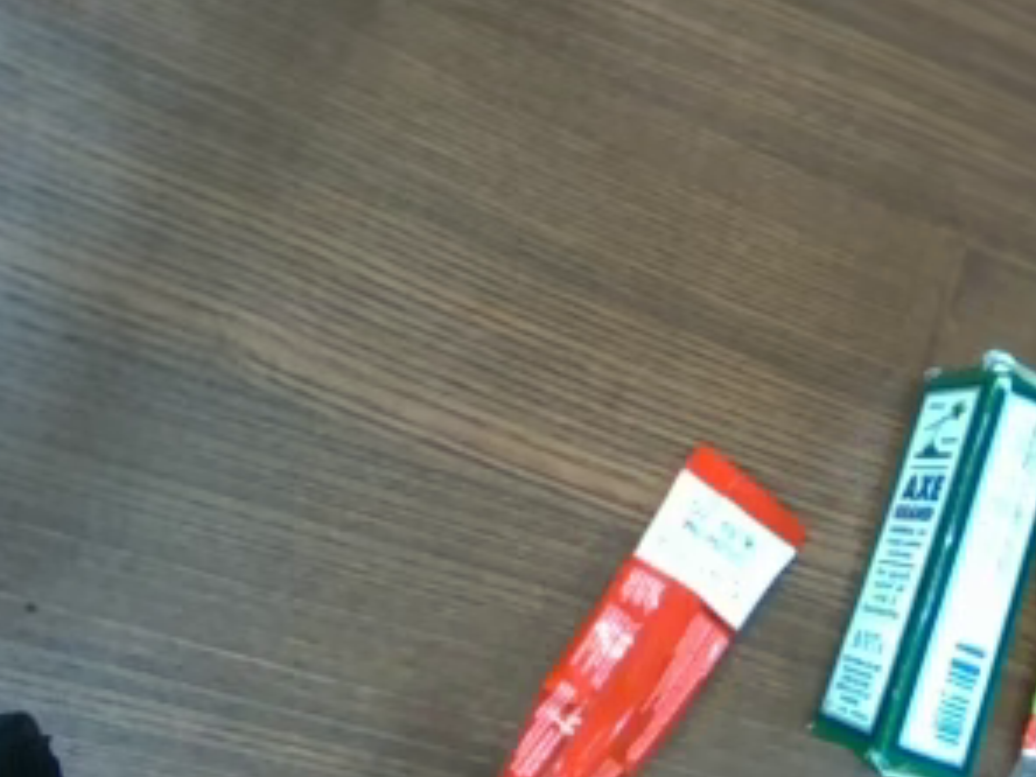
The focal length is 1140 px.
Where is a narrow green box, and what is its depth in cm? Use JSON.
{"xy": [904, 705], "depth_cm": 25.3}
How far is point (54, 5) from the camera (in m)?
0.250
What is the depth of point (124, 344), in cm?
24.6
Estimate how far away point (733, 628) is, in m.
0.262
